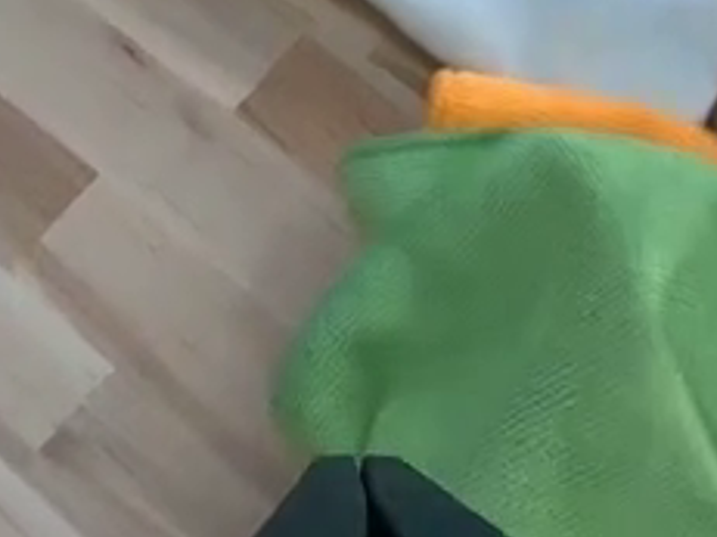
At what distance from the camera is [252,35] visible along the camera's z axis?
0.349m

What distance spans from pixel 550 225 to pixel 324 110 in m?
0.116

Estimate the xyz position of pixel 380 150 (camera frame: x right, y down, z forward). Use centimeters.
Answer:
(0.6, -3.4, 29.5)

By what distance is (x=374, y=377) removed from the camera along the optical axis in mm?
274

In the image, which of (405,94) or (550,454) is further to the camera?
(405,94)

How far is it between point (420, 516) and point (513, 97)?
0.221m

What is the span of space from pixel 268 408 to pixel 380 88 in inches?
4.48

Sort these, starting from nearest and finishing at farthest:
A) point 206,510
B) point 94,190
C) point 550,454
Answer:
1. point 550,454
2. point 206,510
3. point 94,190

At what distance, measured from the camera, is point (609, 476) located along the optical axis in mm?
224

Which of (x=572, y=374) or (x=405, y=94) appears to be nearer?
(x=572, y=374)

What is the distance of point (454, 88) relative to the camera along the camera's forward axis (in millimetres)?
294

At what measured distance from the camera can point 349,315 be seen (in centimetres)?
27.7

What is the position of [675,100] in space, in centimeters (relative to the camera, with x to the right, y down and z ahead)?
(9.1, -4.8, 30.5)

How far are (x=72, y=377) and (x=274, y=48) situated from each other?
0.130 metres

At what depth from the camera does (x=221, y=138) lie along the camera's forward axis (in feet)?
1.100

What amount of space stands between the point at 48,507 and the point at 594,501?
0.162 m

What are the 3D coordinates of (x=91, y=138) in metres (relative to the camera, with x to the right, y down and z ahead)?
(-0.090, -0.044, 0.336)

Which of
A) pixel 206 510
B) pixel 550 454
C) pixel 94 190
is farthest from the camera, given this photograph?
pixel 94 190

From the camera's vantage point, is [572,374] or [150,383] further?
[150,383]

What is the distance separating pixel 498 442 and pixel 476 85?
0.111 meters

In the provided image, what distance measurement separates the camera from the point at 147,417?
303mm

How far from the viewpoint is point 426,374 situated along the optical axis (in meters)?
0.265

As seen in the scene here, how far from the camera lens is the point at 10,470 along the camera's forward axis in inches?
11.69
